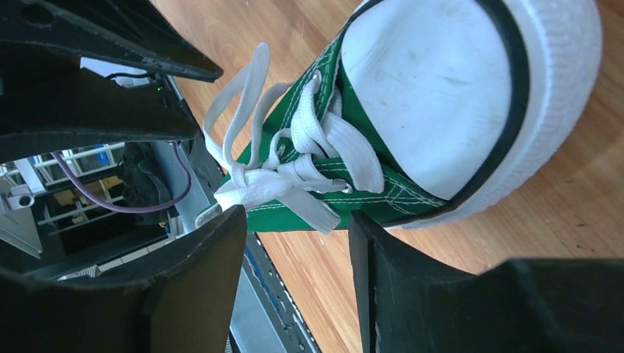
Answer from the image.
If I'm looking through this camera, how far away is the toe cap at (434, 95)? about 9 centimeters
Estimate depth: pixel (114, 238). about 406 centimeters
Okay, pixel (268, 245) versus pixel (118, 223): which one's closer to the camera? pixel (268, 245)
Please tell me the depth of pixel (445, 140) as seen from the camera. about 9 centimeters
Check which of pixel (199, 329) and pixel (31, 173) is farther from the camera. pixel (31, 173)
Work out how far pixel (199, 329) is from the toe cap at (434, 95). about 9 centimeters
